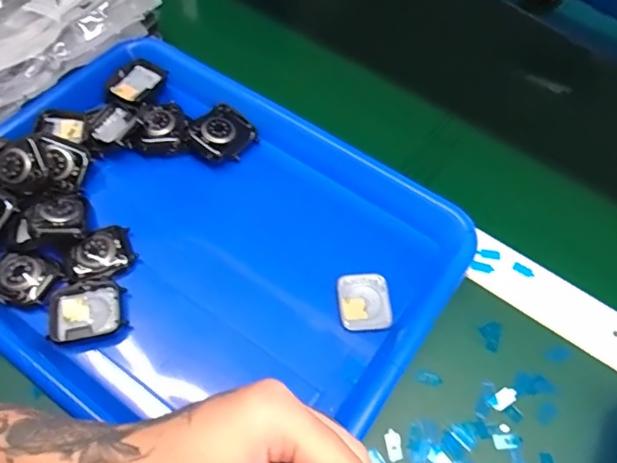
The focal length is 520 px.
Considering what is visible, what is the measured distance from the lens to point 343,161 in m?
0.381

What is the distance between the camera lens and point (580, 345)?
347mm

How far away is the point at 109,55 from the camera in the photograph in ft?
1.394

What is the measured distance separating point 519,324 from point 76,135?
0.352m

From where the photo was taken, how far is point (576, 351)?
345mm

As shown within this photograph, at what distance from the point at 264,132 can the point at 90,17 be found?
0.157 m

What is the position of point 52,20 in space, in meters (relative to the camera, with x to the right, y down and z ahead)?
(-0.185, -0.152, 0.373)

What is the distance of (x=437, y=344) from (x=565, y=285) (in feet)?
0.358

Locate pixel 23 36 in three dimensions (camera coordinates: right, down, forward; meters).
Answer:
(-0.202, -0.139, 0.368)

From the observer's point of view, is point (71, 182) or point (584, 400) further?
point (71, 182)

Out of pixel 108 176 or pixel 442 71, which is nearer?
pixel 108 176

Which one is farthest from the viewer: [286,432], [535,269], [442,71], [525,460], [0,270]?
[442,71]

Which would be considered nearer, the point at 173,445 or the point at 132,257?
the point at 173,445

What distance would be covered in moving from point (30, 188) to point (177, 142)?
106mm

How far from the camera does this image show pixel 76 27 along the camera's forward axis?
1.295ft

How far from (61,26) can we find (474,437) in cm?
40.0

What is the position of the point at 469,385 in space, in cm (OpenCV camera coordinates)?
(10.2, 9.8, 32.8)

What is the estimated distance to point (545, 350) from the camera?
1.126ft

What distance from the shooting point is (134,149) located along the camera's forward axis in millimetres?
394

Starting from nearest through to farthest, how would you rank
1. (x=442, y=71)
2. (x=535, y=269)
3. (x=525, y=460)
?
(x=525, y=460) < (x=535, y=269) < (x=442, y=71)

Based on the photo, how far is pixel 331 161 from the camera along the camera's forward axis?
38.5cm

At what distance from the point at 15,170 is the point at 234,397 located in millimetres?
250

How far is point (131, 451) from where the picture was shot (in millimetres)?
205
